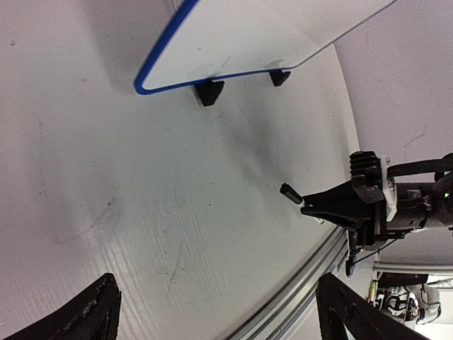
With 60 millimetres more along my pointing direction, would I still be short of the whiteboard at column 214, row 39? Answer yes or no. Yes.
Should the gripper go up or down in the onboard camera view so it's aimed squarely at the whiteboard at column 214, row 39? Up.
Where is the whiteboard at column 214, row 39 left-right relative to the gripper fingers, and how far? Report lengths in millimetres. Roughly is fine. Left 5 millimetres.
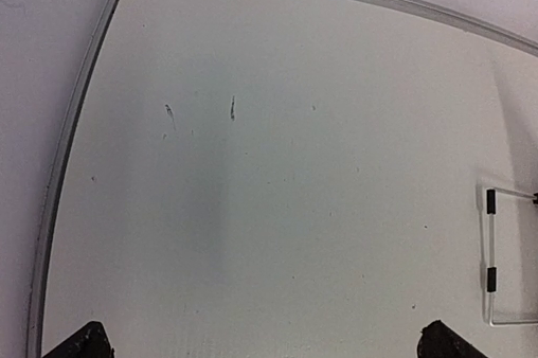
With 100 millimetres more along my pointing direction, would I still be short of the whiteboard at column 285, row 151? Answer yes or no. Yes.
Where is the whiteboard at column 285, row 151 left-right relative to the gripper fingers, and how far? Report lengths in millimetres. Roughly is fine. Right 15 millimetres.
